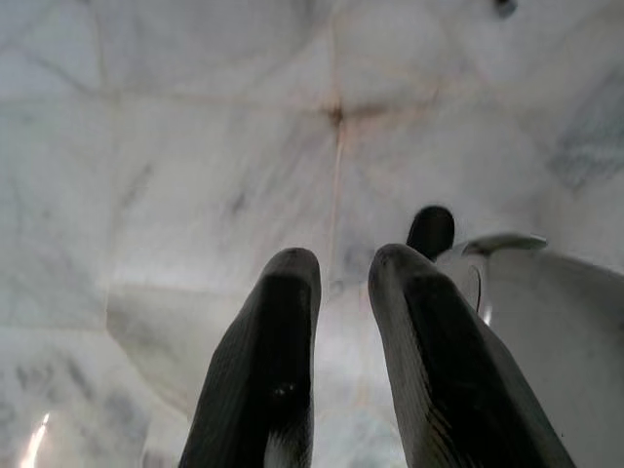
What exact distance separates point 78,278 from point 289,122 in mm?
467

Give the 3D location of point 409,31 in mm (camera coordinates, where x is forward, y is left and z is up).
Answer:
(656, -155, 334)

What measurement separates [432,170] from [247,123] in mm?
323

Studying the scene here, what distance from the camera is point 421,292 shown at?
0.07m

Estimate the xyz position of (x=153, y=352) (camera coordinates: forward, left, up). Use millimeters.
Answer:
(708, 291, -216)

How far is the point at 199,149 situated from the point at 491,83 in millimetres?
504

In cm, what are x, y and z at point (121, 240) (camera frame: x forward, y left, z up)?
(69.8, 34.4, -1.4)

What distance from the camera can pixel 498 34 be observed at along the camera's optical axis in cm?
64.9

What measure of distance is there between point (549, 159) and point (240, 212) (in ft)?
1.73

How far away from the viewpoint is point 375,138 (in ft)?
2.18

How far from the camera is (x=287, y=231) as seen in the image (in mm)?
682

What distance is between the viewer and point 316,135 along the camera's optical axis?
670 millimetres

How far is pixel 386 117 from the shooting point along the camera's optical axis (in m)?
0.66

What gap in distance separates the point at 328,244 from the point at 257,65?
0.33m

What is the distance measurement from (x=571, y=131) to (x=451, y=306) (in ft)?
2.41

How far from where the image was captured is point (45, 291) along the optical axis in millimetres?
710

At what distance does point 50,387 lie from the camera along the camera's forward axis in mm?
722

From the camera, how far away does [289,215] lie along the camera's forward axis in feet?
2.23
